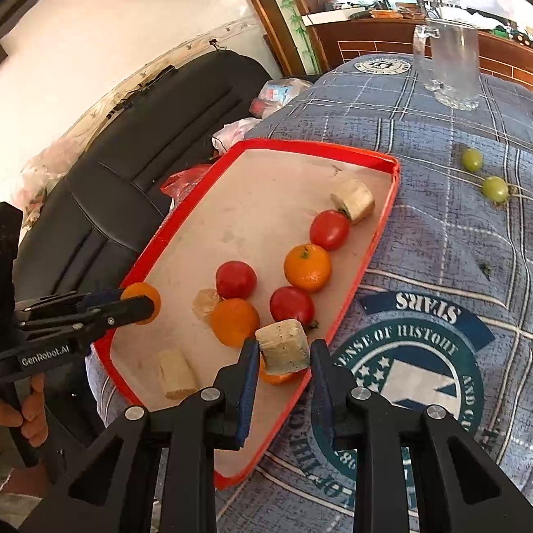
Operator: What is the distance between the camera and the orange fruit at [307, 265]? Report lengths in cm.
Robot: 17.6cm
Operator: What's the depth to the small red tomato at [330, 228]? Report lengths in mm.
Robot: 188mm
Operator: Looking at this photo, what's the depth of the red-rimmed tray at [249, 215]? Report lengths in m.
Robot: 0.254m
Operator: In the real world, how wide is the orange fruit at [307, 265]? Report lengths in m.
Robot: 0.034m
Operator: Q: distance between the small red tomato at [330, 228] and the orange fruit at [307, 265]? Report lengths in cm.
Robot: 3.7cm
